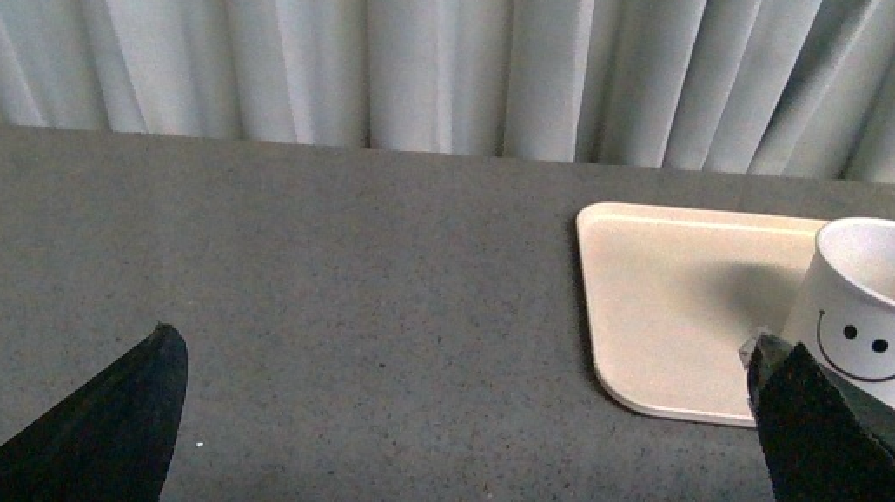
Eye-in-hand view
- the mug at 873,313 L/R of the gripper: right
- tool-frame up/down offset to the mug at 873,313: 16 centimetres down
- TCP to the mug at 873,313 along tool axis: 20 centimetres
